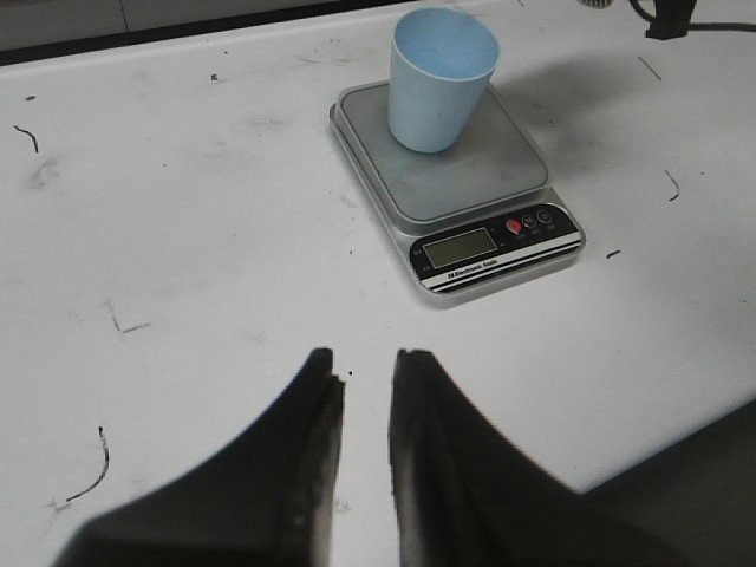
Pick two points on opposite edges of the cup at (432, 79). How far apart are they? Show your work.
Actual span: about 6.6 cm
Edge pixels: (390, 75), (485, 85)
Span in the image = sqrt((485 - 390)^2 + (85 - 75)^2) = 96 px
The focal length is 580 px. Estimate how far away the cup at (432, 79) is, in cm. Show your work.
Depth = focal length * actual span / span in the image = 580 * 6.6 / 96 = 39.9 cm
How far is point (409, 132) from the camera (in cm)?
43.5
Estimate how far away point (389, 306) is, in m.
0.42
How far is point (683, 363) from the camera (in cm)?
42.6
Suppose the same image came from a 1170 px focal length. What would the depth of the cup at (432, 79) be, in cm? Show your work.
Depth = focal length * actual span / span in the image = 1170 * 6.6 / 96 = 80.4 cm
